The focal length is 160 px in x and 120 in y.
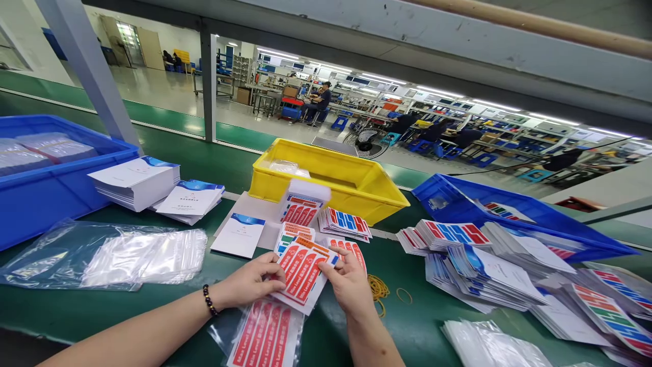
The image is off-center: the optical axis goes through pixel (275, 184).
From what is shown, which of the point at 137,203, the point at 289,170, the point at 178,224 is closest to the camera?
the point at 137,203

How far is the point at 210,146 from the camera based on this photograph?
0.865 meters

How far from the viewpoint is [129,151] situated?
38.5 centimetres

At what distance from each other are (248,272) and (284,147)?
24.30 inches

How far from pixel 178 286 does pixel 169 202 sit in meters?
0.225

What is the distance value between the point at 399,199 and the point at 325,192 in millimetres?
236

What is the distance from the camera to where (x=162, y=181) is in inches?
15.14

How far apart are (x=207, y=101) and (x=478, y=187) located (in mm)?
1466

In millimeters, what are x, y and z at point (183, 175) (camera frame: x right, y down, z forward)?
(-461, -60, 804)

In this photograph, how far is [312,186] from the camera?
434mm

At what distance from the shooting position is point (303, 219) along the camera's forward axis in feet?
1.496

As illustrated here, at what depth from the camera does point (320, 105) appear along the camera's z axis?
14.158 feet

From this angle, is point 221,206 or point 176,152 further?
point 176,152

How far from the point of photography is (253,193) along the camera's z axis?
55.6cm

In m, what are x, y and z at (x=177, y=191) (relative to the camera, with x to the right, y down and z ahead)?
(-0.253, 0.026, 0.414)

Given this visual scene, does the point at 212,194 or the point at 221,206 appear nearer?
the point at 212,194

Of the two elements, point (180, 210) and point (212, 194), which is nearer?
point (180, 210)

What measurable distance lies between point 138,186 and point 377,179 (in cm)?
74.4

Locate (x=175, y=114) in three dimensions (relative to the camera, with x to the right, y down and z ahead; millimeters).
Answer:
(-2891, -2663, 4639)

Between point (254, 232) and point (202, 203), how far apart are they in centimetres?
16.5

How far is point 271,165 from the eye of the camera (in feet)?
2.400

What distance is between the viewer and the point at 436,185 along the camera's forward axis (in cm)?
77.7

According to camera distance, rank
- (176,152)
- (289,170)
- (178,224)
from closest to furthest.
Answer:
(178,224), (289,170), (176,152)
